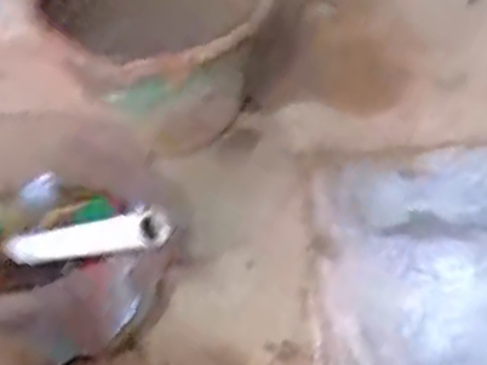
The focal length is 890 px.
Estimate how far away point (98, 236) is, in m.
0.72
